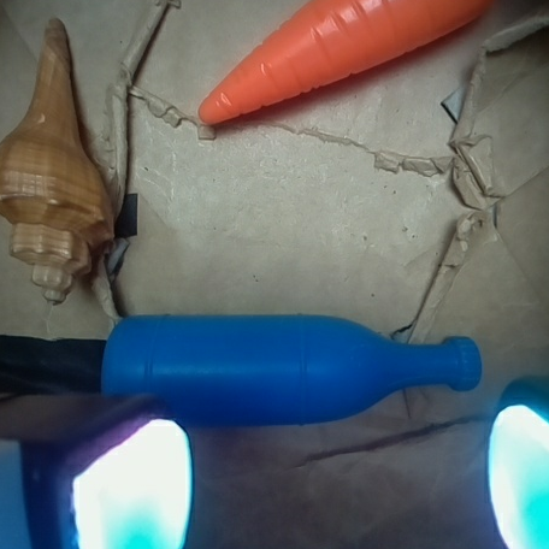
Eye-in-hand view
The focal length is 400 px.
Operator: length the blue bottle @ (x=223, y=371) please
Robot: It comes to about 11 cm.
Operator: how far away is the blue bottle @ (x=223, y=371) from the camera in this shot
Robot: Somewhere near 11 cm.
Operator: I'd like to know the width of the blue bottle @ (x=223, y=371).
Robot: Close to 3 cm.
